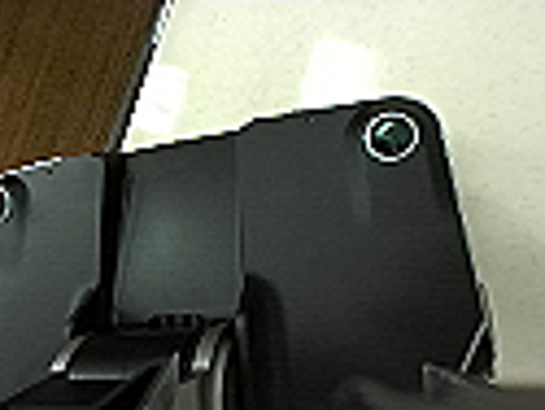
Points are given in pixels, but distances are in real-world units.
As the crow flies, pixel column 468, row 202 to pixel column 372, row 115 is 0.32 meters.
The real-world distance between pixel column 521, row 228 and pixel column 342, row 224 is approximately 0.38 meters.
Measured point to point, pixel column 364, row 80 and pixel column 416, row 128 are 0.35 meters apart.
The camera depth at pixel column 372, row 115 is 0.43 meters.
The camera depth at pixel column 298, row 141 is 0.45 meters.
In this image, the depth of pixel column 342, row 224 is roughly 0.42 meters.
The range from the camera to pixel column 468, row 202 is 0.66 meters.
